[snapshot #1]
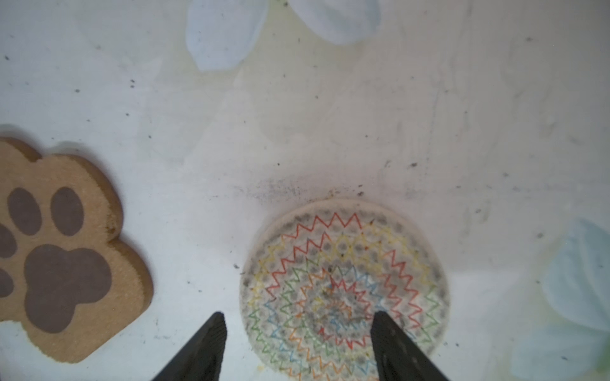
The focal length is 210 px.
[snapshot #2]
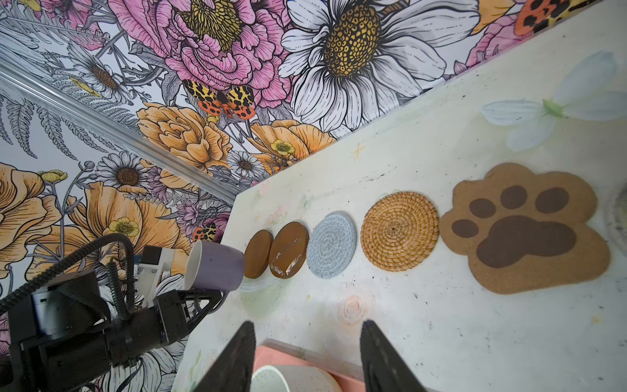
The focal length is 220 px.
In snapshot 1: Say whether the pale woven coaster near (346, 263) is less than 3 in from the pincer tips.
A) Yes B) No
A) Yes
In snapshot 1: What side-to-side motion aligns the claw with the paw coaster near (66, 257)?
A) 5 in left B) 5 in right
A) 5 in left
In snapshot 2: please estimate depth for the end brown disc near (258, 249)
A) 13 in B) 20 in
B) 20 in
